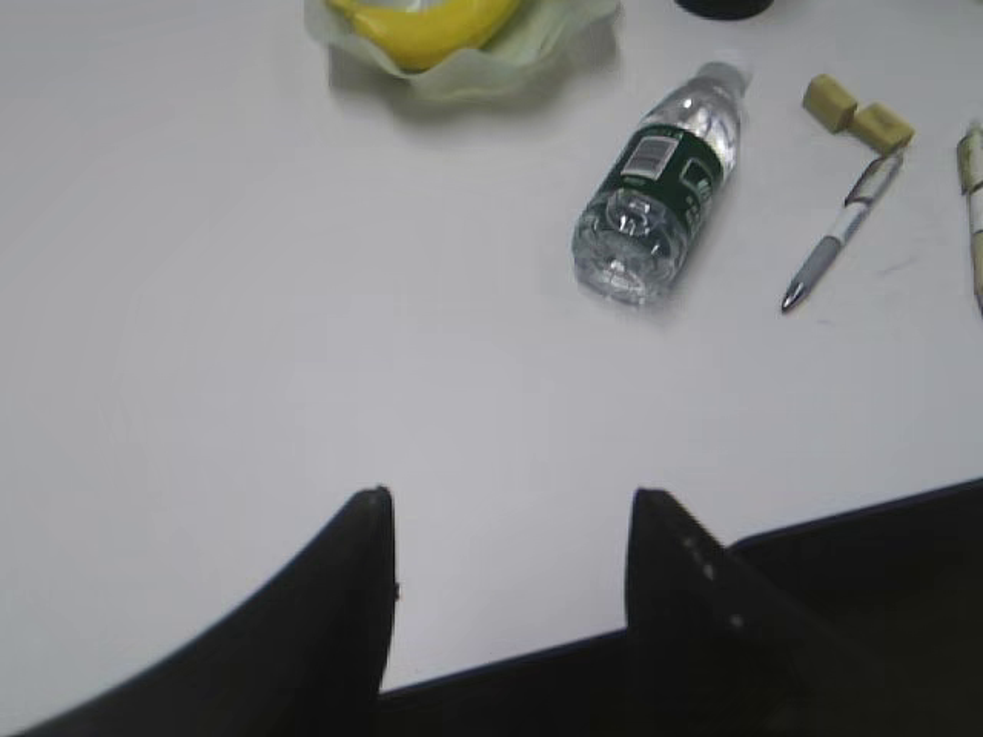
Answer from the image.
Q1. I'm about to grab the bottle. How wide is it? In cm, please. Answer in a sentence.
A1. The span of the bottle from edge to edge is 5.7 cm.

